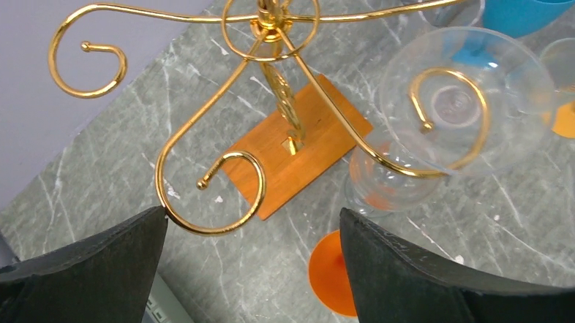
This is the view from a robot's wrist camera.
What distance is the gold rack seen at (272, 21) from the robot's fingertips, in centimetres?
around 11.0cm

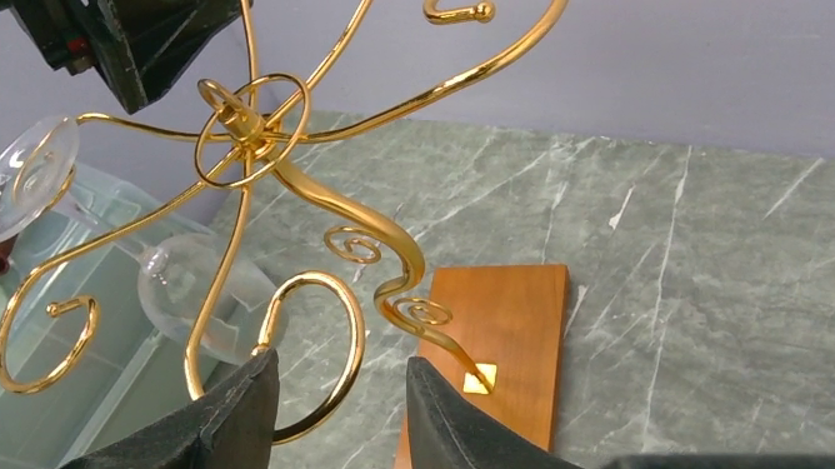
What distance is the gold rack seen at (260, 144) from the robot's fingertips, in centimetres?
around 12.4cm

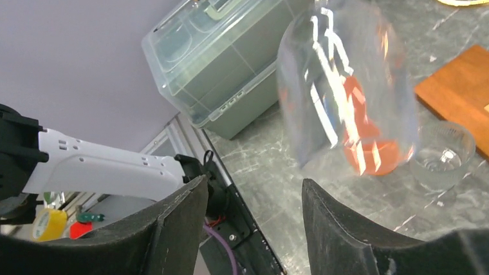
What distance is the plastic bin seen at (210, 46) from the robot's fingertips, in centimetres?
around 36.4cm

